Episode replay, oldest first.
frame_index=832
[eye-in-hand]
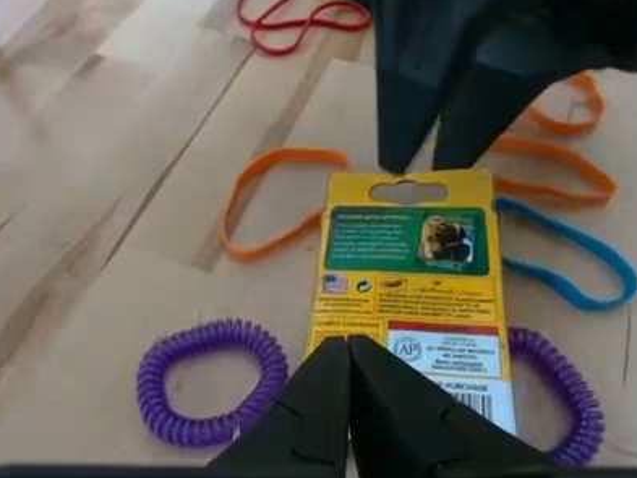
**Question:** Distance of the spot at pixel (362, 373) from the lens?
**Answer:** ~3.4 in

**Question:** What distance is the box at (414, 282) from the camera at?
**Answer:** ~7.7 in

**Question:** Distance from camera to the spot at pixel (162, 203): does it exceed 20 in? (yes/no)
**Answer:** no

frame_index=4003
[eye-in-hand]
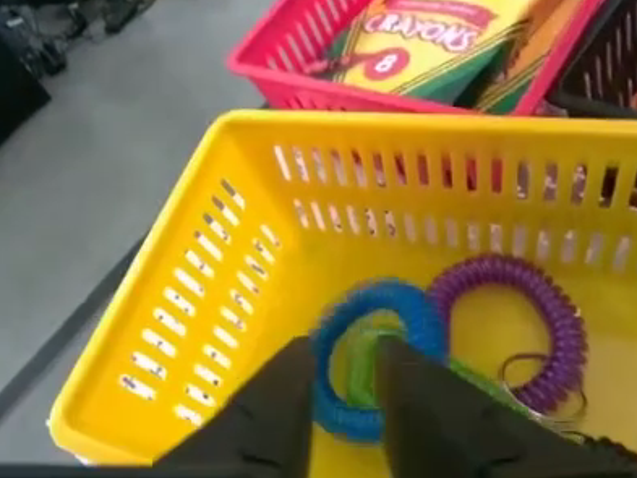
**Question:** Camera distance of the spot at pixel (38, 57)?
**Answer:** ~98.3 in

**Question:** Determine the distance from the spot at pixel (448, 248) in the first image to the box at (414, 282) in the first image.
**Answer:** ~0.8 in

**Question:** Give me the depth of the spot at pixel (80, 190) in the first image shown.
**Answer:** ~9.6 in

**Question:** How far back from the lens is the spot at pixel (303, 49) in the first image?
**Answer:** ~12.2 in

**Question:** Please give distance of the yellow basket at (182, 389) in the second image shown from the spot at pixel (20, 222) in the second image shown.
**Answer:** ~83.8 in

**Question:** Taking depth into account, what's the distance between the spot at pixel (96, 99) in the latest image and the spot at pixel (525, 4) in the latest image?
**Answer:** ~94.9 in

